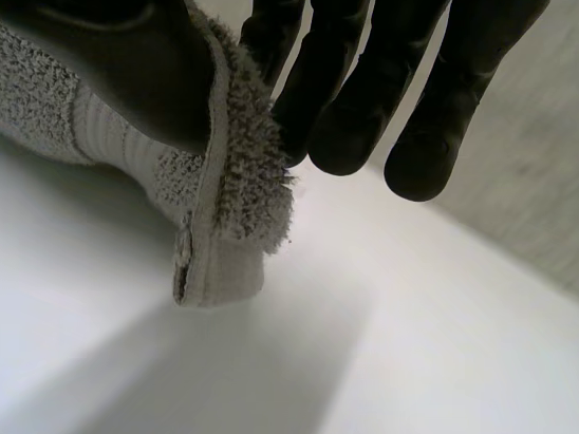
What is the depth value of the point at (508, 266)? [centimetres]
51.9 cm

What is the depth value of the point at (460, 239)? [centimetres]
52.2 cm

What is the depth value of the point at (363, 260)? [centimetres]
37.4 cm

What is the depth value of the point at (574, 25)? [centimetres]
46.7 cm

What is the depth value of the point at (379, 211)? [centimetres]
47.3 cm

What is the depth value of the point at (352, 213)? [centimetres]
43.3 cm

